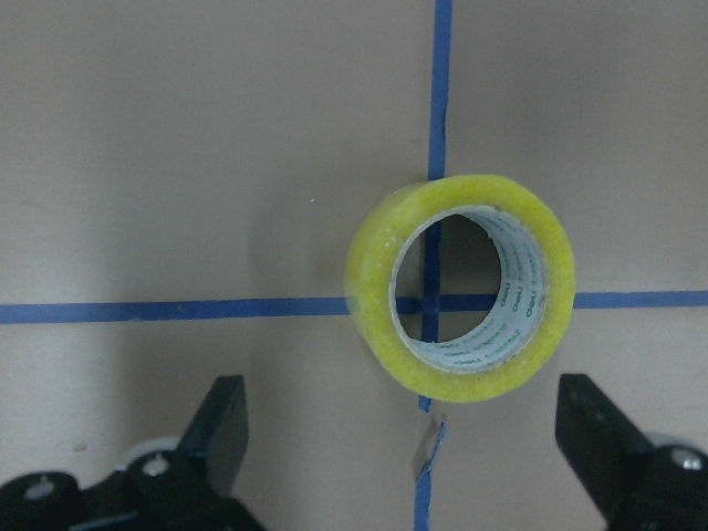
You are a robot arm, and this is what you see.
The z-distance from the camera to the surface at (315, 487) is 299 millimeters.
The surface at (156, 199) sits 269 millimeters from the camera.
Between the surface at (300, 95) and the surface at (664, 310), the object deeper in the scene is the surface at (664, 310).
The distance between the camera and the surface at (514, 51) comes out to 292 millimeters.
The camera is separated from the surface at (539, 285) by 262 millimeters.
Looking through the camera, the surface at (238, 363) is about 285 millimeters away.
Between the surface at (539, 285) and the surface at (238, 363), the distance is 165 millimeters.
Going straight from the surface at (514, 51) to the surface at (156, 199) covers 213 millimeters.
